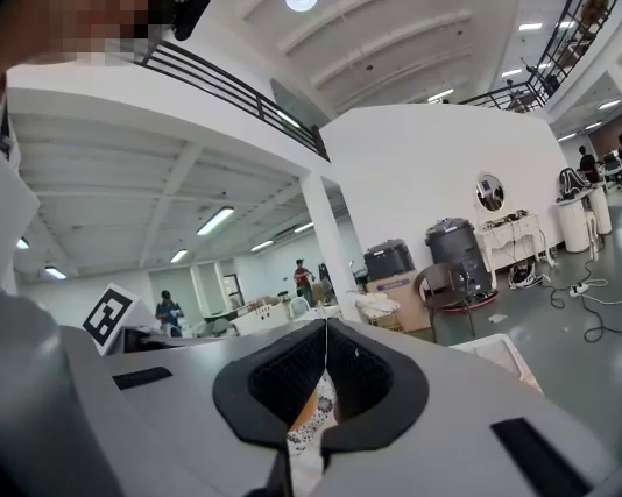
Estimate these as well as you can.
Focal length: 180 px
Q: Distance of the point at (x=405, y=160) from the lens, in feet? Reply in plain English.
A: 7.2 ft or so.
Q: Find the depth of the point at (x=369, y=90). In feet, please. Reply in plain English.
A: It's 13.4 ft away.
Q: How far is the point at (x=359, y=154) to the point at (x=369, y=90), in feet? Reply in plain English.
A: Around 12.7 ft.
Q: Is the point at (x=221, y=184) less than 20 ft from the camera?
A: yes
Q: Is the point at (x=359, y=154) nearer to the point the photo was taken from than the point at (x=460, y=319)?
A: no
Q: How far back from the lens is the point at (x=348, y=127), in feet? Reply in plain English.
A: 8.5 ft.
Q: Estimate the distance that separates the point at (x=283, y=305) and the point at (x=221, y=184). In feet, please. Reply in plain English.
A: It comes to 10.6 ft.
